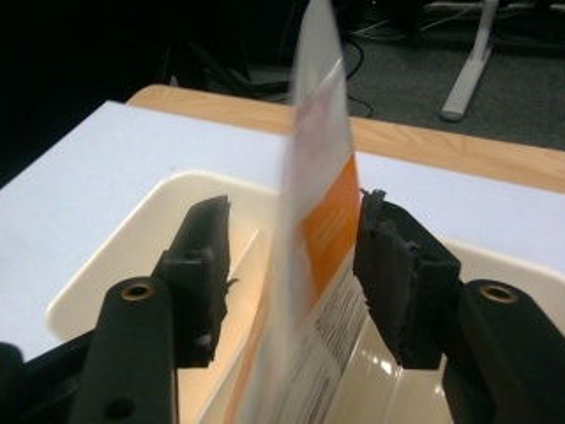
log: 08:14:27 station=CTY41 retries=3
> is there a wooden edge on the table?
yes, there is
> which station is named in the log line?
CTY41
> Along the viewing direction, how far away is the surface at (166, 73) (centimeters)?
Approx. 142 centimetres
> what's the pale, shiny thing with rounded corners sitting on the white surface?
it's a cream plastic tray or bin.
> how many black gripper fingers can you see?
two
> What's the range from the camera to the surface at (521, 37) (centimeters)?
Approx. 171 centimetres
